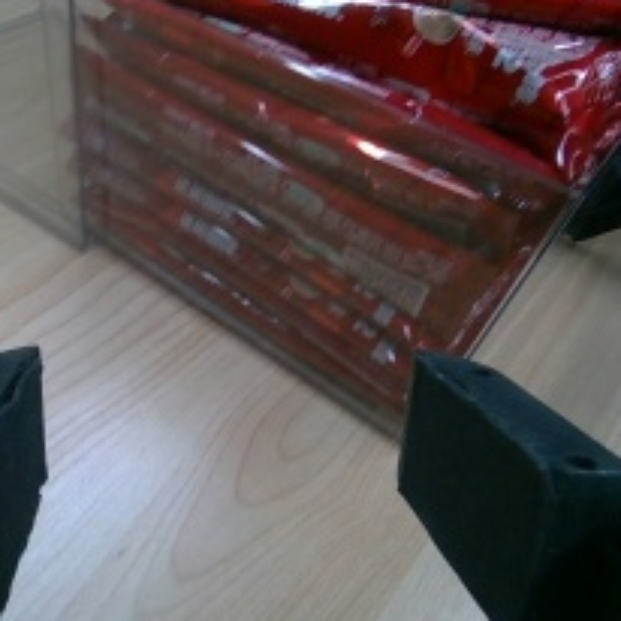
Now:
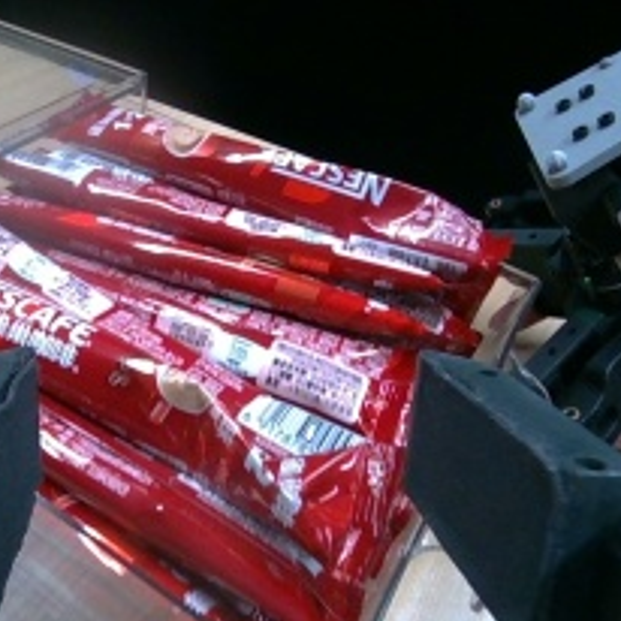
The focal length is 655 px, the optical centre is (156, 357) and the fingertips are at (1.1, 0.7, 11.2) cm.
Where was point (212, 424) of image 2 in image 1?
[462, 43]
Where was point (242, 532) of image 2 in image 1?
[482, 126]
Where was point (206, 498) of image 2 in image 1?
[450, 114]
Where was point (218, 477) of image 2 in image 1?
[464, 89]
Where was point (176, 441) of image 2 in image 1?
[426, 67]
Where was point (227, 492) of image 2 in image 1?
[471, 98]
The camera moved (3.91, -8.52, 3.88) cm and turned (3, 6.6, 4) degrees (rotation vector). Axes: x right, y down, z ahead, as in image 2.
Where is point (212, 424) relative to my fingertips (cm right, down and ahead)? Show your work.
Match in image 1: (462, 43)
Lens distortion: small
Without the rotation = (462, 43) rotated by (-3, -6.6, -4) degrees = (349, 80)
Shift in y = 80 - 424 = -344 px
Pixels from centre = 80 - 357 = -277 px
Depth = (focal length · move down - pixels from centre · move ahead) / shift = (655 · (-8.52) - (-277) · 3.88) / (-344) = (-5580.6 - (-1074.76)) / (-344) = -4505.84 / (-344) = 13.1 cm
Right of the camera = (x - centre x) · depth / focal length = (212 - 156) · 13.1 / 655 = 1.1 cm
Down from the camera = (y - centre y) · depth / focal length = (424 - 357) · 13.1 / 655 = 1.3 cm
From the fingertips = (right, down, depth) - fingertips = (1.1, 1.3, 13.1) - (1.1, 0.7, 11.2) = (0.0, 0.6, 1.9) cm
Between the fingers? no
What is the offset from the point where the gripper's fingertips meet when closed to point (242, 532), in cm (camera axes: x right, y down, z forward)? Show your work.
Match in image 1: (482, 126)
Lens distortion: small
Without the rotation = (482, 126) rotated by (-3, -6.6, -4) degrees = (374, 155)
Shift in y = 155 - 532 = -377 px
Pixels from centre = 155 - 357 = -202 px
Depth = (focal length · move down - pixels from centre · move ahead) / shift = (655 · (-8.52) - (-202) · 3.88) / (-377) = (-5580.6 - (-783.76)) / (-377) = -4796.84 / (-377) = 12.7 cm
Right of the camera = (x - centre x) · depth / focal length = (242 - 156) · 12.7 / 655 = 1.7 cm
Down from the camera = (y - centre y) · depth / focal length = (532 - 357) · 12.7 / 655 = 3.4 cm
From the fingertips = (right, down, depth) - fingertips = (1.7, 3.4, 12.7) - (1.1, 0.7, 11.2) = (0.6, 2.7, 1.5) cm
Between the fingers? no
